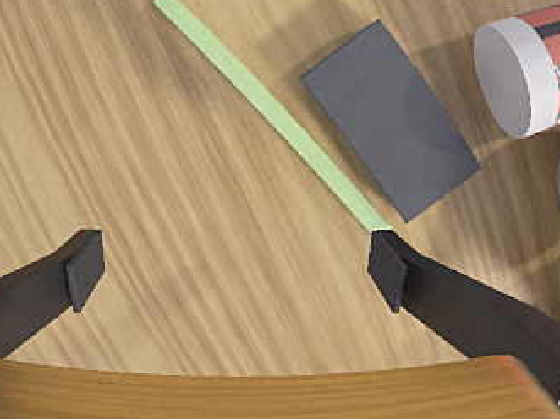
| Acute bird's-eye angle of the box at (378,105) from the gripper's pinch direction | 51 deg |
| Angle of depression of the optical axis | 74 deg |
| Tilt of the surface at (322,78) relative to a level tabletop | 0 deg |
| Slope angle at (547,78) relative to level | 3 deg |
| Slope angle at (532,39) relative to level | 35 deg |
